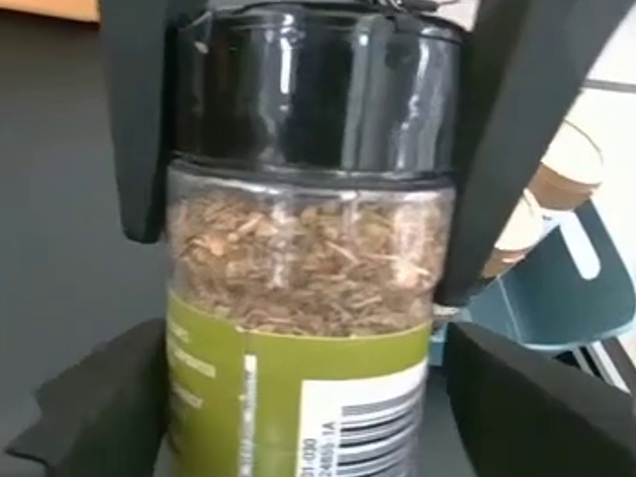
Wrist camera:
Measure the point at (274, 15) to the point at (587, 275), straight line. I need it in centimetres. roughly 34.1 centimeters
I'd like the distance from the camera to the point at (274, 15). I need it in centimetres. That's 7.3 centimeters.
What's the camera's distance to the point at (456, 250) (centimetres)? That's 8.8 centimeters.
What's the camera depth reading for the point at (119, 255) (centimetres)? It's roughly 32.5 centimeters from the lens.
